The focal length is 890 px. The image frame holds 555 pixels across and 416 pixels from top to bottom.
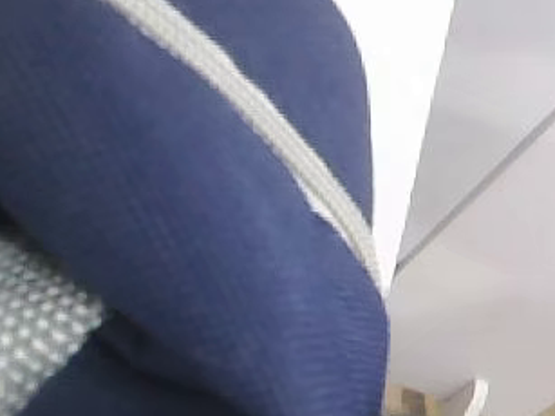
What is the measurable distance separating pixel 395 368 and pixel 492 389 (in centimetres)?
18.2

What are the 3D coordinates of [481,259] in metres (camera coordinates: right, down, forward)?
(0.297, 0.075, 1.274)

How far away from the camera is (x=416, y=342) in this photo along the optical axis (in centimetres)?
144.5

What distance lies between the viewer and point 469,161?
3.727 ft

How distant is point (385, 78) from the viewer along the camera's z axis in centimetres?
61.8

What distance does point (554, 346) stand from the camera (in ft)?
4.65

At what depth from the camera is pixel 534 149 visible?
1.11 meters

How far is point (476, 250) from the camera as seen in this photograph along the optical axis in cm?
125.8

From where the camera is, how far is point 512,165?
3.725ft

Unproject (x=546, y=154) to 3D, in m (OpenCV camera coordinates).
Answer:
(0.340, -0.068, 1.110)

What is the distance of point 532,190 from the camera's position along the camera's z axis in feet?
3.80

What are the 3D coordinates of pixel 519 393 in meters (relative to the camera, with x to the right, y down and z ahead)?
(0.427, 0.327, 1.534)

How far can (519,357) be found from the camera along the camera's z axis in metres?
1.45
